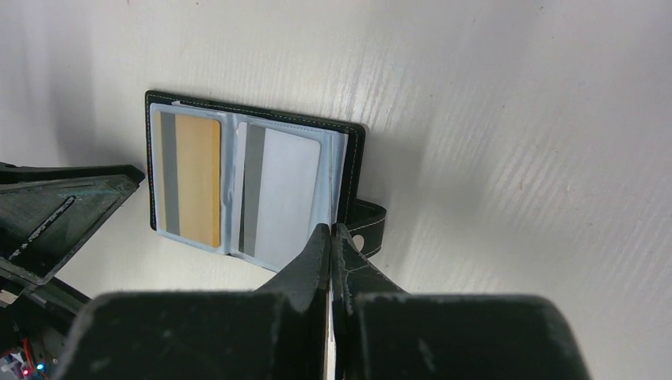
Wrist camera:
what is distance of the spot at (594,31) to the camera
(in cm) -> About 13.6 centimeters.
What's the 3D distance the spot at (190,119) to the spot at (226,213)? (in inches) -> They're about 2.5 inches apart.
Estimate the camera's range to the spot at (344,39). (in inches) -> Its depth is about 6.9 inches.
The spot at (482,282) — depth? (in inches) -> It's roughly 7.0 inches from the lens.
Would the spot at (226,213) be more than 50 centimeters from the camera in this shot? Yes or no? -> no
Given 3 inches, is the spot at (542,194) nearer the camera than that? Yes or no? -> no
